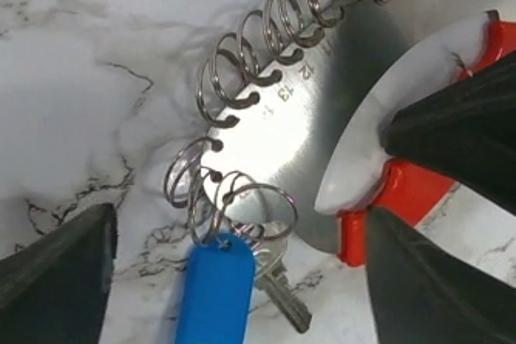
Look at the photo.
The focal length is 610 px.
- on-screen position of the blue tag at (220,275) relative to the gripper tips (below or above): below
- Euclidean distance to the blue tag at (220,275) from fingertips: 0.048m
